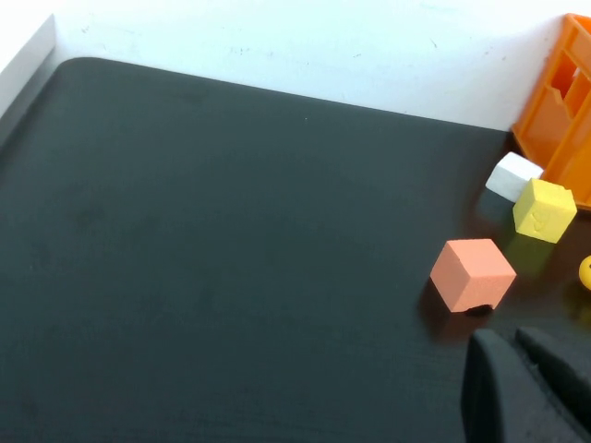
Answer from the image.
Distance of the salmon cube at (471, 273) from the lens?
15.2 in
Does the salmon cube at (471, 273) fit in 4 in of space side to side?
yes
